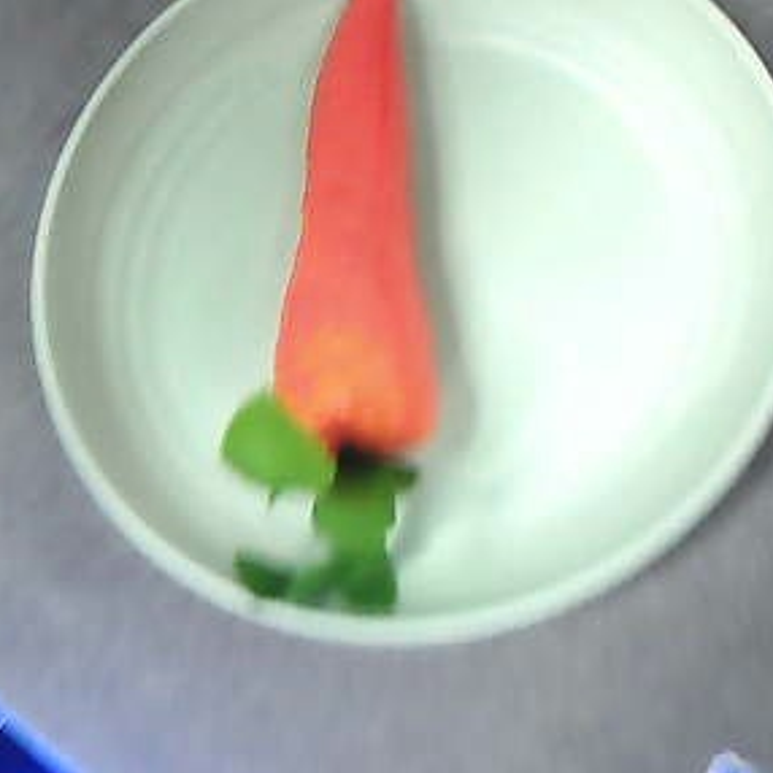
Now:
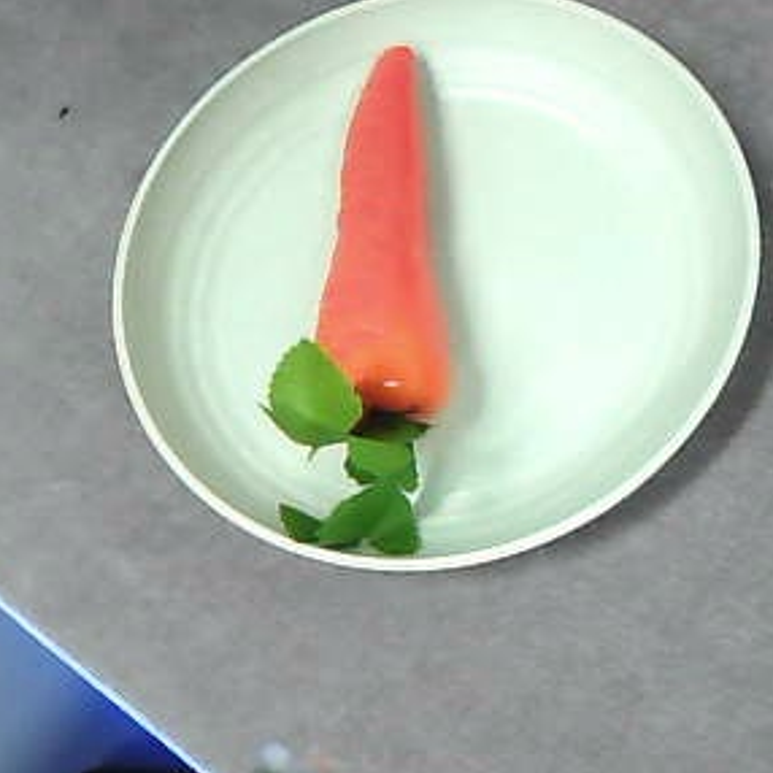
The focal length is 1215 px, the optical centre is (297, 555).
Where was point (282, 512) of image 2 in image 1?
[238, 556]
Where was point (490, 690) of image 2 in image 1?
[478, 766]
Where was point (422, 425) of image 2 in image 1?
[404, 464]
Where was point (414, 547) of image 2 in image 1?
[392, 602]
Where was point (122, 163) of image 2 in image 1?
[47, 108]
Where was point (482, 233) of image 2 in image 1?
[476, 212]
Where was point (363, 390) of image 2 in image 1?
[333, 430]
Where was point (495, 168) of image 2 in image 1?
[493, 130]
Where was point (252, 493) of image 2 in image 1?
[203, 528]
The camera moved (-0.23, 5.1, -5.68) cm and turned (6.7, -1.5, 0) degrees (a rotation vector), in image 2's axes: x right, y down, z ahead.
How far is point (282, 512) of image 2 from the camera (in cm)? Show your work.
Same point in image 1: (238, 556)
Lens distortion: small
With the camera's turn undone = (238, 556) rotated by (-6.7, 1.5, 0) degrees = (270, 699)
Disparity in y = 699 - 512 = 187 px
Pixels from centre = 699 - 555 = 144 px
Depth = (focal length * move down - pixels from centre * move ahead) / disparity = (1215 * 5.1 - 144 * (-5.68)) / 187 = (6196.5 - (-817.92)) / 187 = 7014.42 / 187 = 37.5 cm
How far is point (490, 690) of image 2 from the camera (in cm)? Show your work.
Same point in image 1: (478, 766)
Lens distortion: small
With the camera's turn undone = (478, 766) rotated by (-6.7, 1.5, 0) degrees = (516, 917)
Disparity in y = 917 - 690 = 227 px
Pixels from centre = 917 - 555 = 362 px
Depth = (focal length * move down - pixels from centre * move ahead) / disparity = (1215 * 5.1 - 362 * (-5.68)) / 227 = (6196.5 - (-2056.16)) / 227 = 8252.66 / 227 = 36.4 cm
